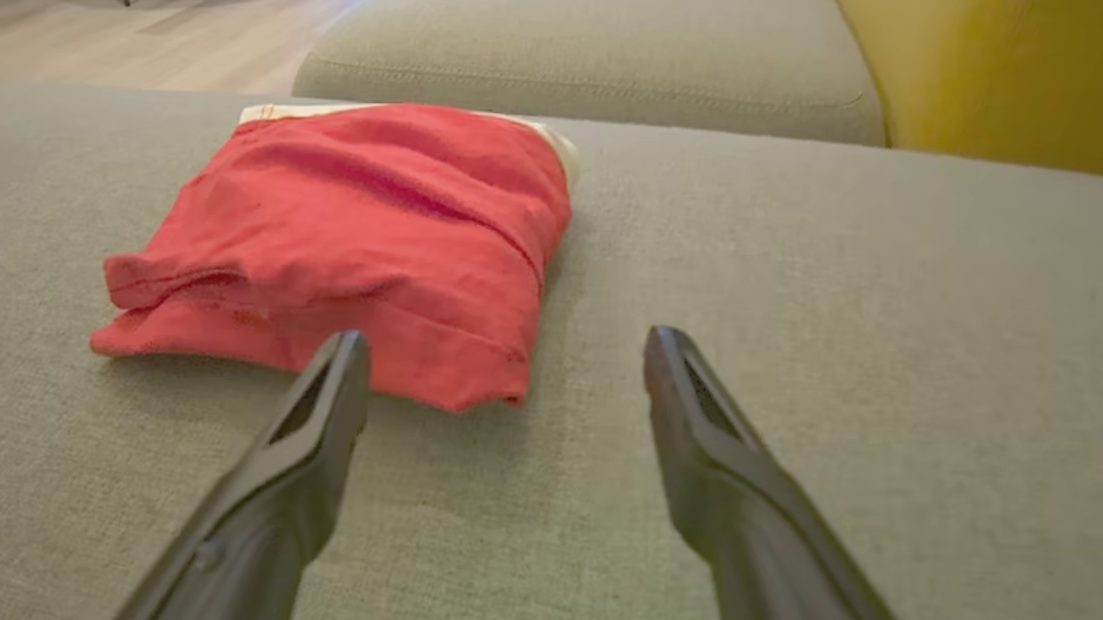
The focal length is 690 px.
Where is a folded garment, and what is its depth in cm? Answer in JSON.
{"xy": [360, 240], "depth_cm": 21.8}
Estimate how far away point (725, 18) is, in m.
0.676
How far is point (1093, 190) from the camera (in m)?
0.361
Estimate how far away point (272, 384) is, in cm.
24.3
